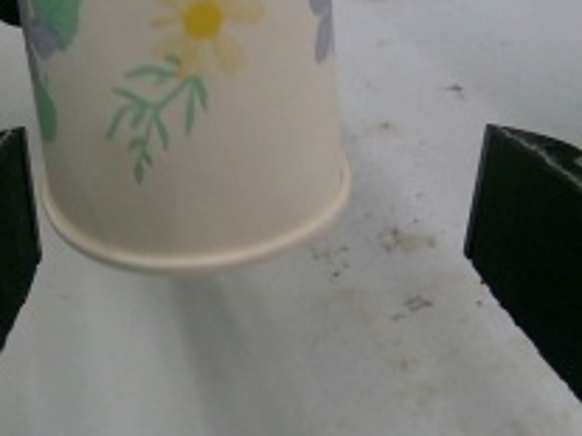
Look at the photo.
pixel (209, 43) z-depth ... 3.7 inches.
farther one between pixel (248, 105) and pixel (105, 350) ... Pixel (105, 350).
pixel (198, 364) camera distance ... 8.1 inches.
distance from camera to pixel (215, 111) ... 3.9 inches.
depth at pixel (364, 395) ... 7.8 inches.
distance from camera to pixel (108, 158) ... 4.0 inches.
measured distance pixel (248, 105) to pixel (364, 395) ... 5.0 inches.
